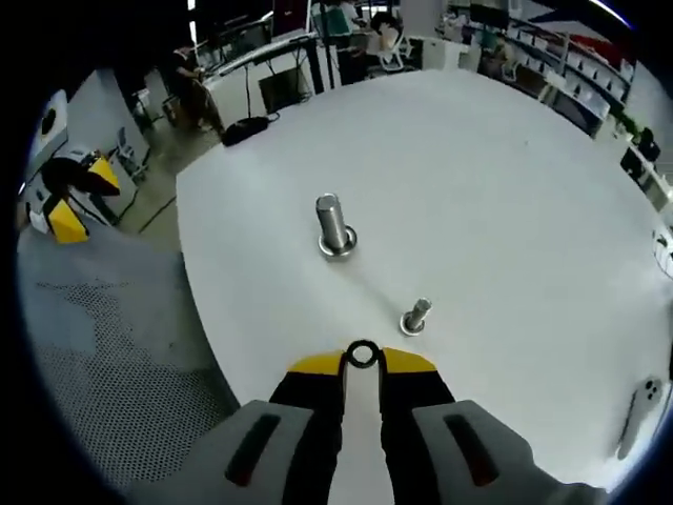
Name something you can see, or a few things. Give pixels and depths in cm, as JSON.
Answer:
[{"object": "thinner stud", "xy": [415, 315], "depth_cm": 13.6}, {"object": "larger stud", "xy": [334, 224], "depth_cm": 17.7}, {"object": "white tabletop", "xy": [505, 210], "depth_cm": 22.7}]

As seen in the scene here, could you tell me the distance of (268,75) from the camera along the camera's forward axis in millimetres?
1328

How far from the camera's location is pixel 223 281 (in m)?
0.21

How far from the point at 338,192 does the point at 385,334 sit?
0.17m

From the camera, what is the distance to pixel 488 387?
0.445 feet

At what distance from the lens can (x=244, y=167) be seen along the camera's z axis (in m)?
0.33

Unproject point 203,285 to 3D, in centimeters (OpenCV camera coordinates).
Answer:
(-17.4, 3.9, 21.5)

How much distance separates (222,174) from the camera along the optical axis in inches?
13.02

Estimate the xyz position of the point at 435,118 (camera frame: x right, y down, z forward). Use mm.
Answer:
(163, -264, 360)

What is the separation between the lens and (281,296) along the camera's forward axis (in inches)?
7.90

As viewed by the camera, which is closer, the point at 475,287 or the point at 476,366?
the point at 476,366

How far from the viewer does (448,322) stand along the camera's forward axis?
172 millimetres

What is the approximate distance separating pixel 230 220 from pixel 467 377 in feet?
1.04

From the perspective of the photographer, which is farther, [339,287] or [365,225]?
[365,225]

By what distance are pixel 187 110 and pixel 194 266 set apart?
149.51 inches

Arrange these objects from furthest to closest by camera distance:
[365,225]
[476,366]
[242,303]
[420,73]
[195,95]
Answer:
[195,95] → [420,73] → [365,225] → [242,303] → [476,366]

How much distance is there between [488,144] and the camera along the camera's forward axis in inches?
12.05

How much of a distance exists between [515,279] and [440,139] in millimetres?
253
